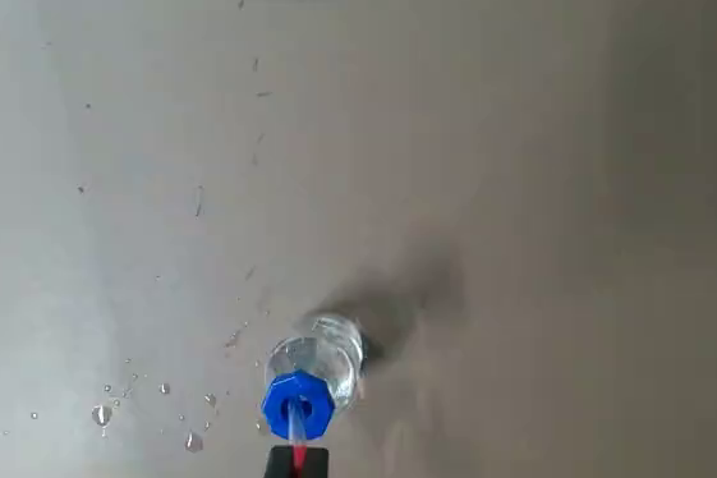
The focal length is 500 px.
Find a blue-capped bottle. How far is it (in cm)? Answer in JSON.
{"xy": [315, 366], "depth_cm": 26.5}
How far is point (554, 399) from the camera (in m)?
0.34
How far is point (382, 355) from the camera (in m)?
0.35
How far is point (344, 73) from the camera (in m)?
0.31
